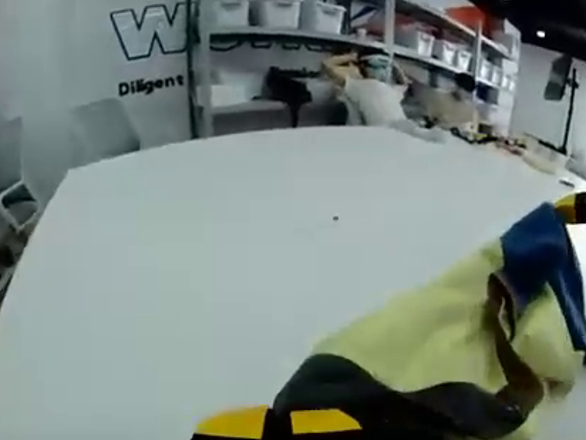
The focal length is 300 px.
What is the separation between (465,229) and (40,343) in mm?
589

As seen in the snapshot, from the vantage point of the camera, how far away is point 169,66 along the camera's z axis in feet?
6.693

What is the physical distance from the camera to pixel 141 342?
0.737 feet

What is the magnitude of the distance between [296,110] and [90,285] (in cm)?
195.7

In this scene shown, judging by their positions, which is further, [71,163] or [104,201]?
[71,163]

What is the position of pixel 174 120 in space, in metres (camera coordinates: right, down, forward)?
(-0.936, -0.834, 2.224)

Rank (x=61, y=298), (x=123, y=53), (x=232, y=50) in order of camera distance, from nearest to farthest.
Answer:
(x=61, y=298) < (x=123, y=53) < (x=232, y=50)

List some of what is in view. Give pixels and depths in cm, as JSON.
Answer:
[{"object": "white tabletop", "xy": [187, 282], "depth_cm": 29.8}]

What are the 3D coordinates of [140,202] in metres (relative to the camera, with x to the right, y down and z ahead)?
(-0.261, -0.037, 0.474)

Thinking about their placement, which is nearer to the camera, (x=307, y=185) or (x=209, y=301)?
(x=209, y=301)

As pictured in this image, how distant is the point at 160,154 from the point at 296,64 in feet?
7.384

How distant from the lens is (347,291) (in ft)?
0.976

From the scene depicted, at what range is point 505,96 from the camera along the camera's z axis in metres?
3.549

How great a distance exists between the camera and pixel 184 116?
224.7 centimetres

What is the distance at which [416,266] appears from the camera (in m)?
0.338

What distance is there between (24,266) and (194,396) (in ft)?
1.143

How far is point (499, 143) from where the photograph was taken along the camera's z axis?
1.277m

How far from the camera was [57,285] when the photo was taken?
280mm
